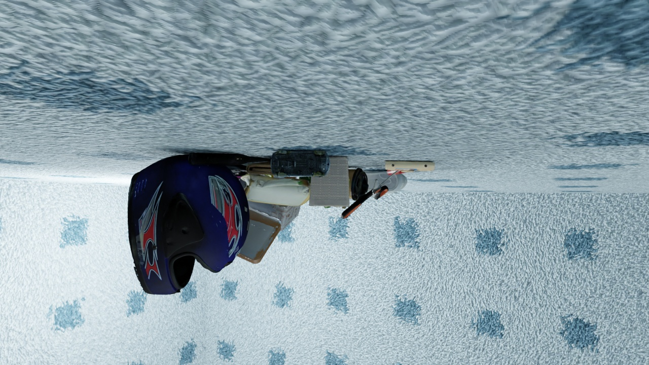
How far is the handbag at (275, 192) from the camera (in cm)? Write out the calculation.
Edge pixels: (241, 180), (309, 187)
True size across the view ≈ 16.3 cm
Size in pixels = √((309 - 241)² + (187 - 180)²) = 68 px
Focal length ≈ 470 px
Distance = focal length × true size / size in pixels = 470 × 16.3 / 68 = 112.7 cm
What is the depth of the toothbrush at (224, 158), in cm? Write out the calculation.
Edge pixels: (189, 158), (270, 160)
True size across the view ≈ 17.6 cm
Size in pixels = √((270 - 189)² + (160 - 158)²) = 81 px
Distance = focal length × true size / size in pixels = 470 × 17.6 / 81 = 102.1 cm
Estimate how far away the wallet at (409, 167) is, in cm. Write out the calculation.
Edge pixels: (384, 166), (435, 166)
True size across the view ≈ 12.1 cm
Size in pixels = 435 - 384 = 51 px
Distance = focal length × true size / size in pixels = 470 × 12.1 / 51 = 111.5 cm
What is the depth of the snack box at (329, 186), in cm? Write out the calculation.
Edge pixels: (310, 187), (349, 187)
True size across the view ≈ 10.3 cm
Size in pixels = 349 - 310 = 39 px
Distance = focal length × true size / size in pixels = 470 × 10.3 / 39 = 124.1 cm
